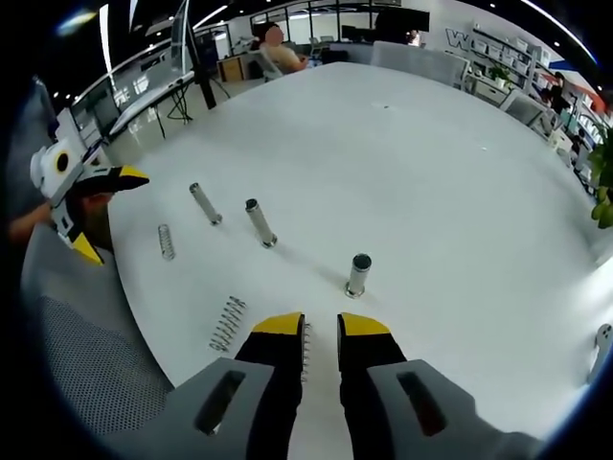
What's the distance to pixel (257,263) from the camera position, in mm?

186 millimetres.

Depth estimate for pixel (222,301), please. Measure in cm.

16.5 centimetres.

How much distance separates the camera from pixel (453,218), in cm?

19.5 centimetres.

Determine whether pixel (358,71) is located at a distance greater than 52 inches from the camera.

No.

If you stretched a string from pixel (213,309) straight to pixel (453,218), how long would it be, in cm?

27.2 centimetres.

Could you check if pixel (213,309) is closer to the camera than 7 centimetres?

No.

